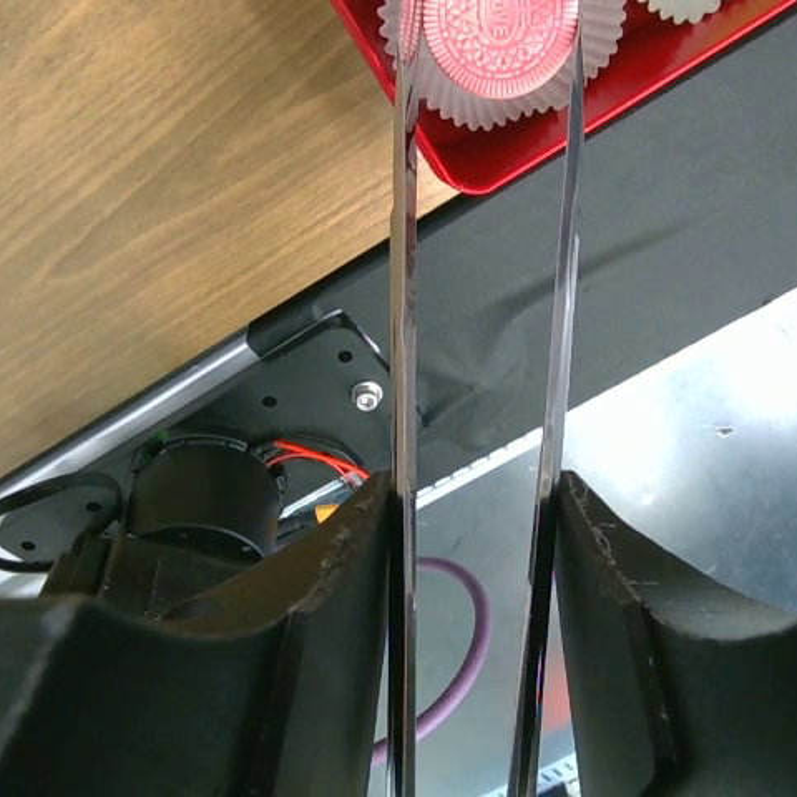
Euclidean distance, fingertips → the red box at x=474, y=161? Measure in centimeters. 11.2cm.
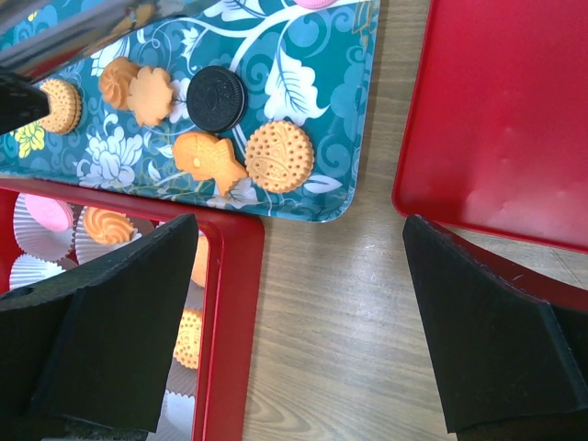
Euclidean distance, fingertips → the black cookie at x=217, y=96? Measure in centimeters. 15.6cm.
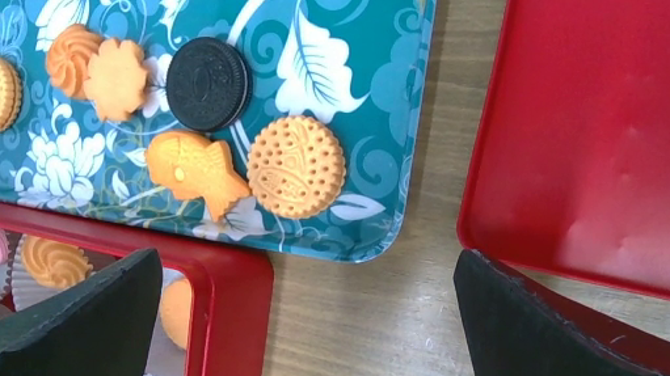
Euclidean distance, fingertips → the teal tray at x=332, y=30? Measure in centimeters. 15.2cm.
